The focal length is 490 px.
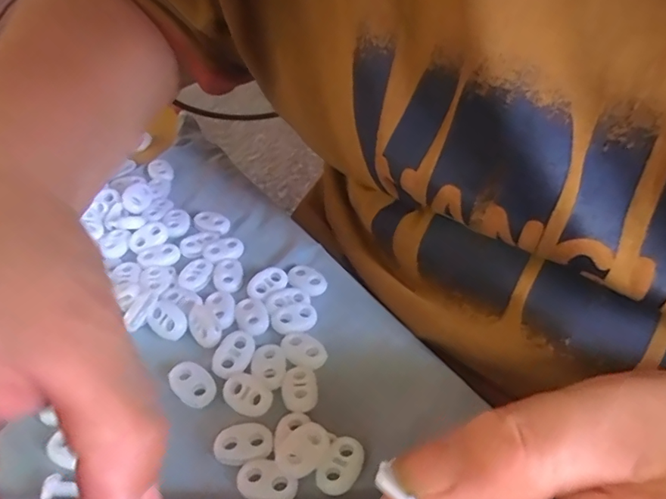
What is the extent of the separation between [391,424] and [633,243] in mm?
114

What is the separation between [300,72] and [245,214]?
0.09m

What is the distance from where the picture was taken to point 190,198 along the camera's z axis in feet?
1.03

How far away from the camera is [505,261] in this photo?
0.701ft

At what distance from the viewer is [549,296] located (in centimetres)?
20.4

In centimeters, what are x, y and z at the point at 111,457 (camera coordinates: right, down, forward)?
(-4.9, 4.6, 11.0)

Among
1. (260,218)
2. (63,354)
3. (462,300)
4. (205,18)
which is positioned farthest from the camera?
(260,218)

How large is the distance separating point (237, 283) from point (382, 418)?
10.2 cm

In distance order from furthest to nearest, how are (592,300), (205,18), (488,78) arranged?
(205,18), (592,300), (488,78)

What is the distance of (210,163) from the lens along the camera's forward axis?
351mm

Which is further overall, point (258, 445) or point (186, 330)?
point (186, 330)

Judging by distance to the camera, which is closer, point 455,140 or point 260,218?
point 455,140

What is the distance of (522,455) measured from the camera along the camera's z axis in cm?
11.6

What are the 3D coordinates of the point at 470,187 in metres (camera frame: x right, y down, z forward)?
(0.053, -0.024, 0.192)

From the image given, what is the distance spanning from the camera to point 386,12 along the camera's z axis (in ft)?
0.63

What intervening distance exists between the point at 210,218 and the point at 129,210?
4.9 centimetres

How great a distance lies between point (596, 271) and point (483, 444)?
92 millimetres

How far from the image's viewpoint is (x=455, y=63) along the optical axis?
0.18 m

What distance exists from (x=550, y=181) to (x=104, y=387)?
0.503ft

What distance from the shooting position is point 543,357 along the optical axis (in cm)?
20.1

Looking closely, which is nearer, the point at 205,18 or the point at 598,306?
the point at 598,306

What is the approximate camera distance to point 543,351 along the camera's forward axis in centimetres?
20.2

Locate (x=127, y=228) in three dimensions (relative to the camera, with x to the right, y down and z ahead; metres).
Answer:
(-0.115, -0.012, 0.278)
